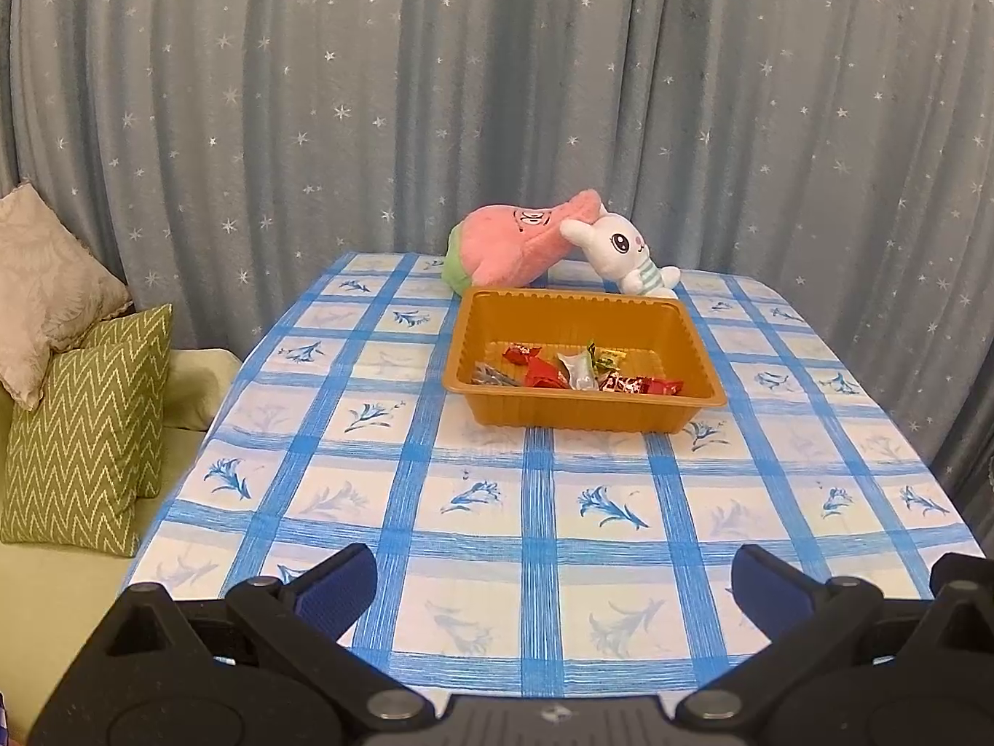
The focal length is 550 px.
In a Cartesian frame with y pointing up over the image, would subtracting the y of the pink plush at 523,237 from the y of the wrapped snacks give a negative or positive number? negative
Which is safer from a crop that removes the bottom part of the photo, the wrapped snacks or the white rabbit plush at 628,251? the white rabbit plush
